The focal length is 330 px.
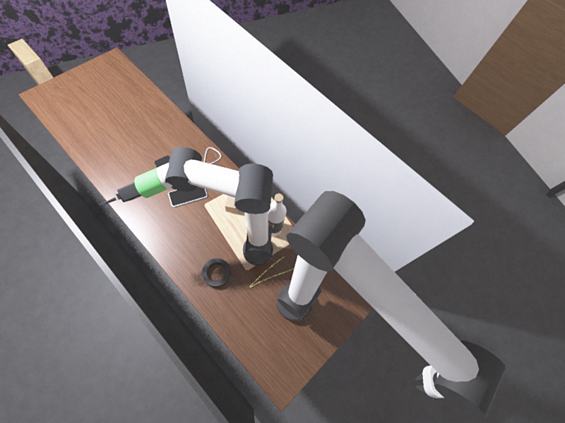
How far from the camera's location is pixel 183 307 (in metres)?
2.161

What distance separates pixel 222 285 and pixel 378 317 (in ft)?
4.479

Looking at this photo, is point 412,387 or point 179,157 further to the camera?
point 412,387

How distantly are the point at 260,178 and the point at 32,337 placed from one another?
205.1cm

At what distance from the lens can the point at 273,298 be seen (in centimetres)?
131.7

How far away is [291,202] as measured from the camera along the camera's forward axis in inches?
89.56

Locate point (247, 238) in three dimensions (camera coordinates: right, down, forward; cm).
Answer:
(-13.3, 10.3, 125.0)

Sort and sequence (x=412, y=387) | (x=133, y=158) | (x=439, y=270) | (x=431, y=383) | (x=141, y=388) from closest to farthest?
1. (x=431, y=383)
2. (x=133, y=158)
3. (x=141, y=388)
4. (x=412, y=387)
5. (x=439, y=270)

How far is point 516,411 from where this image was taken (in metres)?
2.088

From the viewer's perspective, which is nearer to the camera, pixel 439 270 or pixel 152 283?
pixel 152 283

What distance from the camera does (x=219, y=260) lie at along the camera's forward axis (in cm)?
133.7

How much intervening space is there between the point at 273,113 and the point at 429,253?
63.33 inches

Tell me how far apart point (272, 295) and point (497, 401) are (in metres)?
1.832

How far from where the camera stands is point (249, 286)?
1325 millimetres

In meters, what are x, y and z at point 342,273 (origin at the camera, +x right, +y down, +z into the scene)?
(0.119, 0.122, 0.648)

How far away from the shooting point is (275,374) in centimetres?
120.6

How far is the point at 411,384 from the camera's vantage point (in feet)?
6.876

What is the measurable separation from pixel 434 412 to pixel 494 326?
74.3cm

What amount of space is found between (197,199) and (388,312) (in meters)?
1.023

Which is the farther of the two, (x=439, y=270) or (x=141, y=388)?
(x=439, y=270)

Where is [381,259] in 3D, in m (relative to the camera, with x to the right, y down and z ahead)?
(0.196, 0.096, 0.657)

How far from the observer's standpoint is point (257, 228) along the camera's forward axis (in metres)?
1.051

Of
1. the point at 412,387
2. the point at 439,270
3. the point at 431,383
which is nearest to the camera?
the point at 431,383
